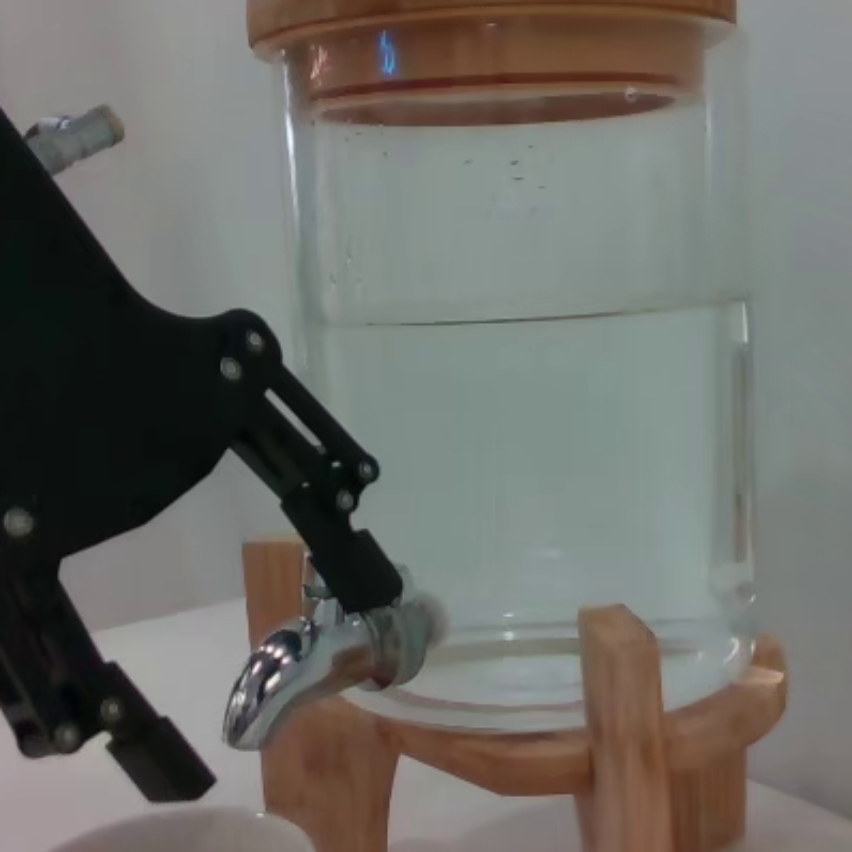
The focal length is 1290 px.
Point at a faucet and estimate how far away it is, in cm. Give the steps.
Pixel: (317, 660)
Edge pixels: (227, 700), (438, 605)
Apparent size = sqrt((438 - 227)^2 + (700 - 605)^2) = 231 px
True size: about 6.7 cm
Distance from the camera = focal length * true size / apparent size = 1290 * 6.7 / 231 = 37.4 cm
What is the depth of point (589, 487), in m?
0.39
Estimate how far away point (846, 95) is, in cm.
51.4
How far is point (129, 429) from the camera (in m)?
0.27
